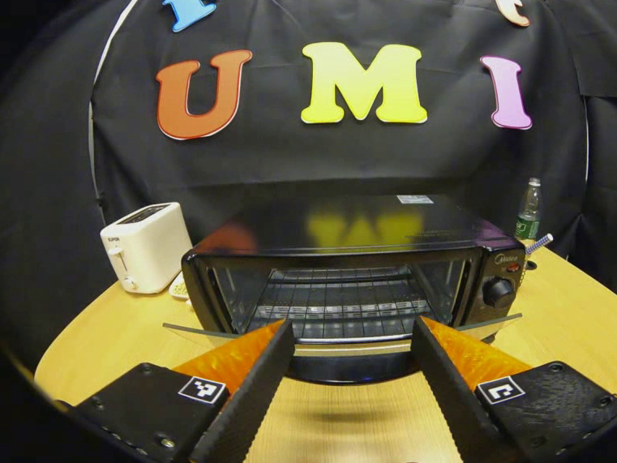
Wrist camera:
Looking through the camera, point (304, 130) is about 58.1 cm away.
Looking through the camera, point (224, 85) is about 54.8 cm away.
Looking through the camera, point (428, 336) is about 11.5 cm away.
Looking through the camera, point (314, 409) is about 21.2 cm away.
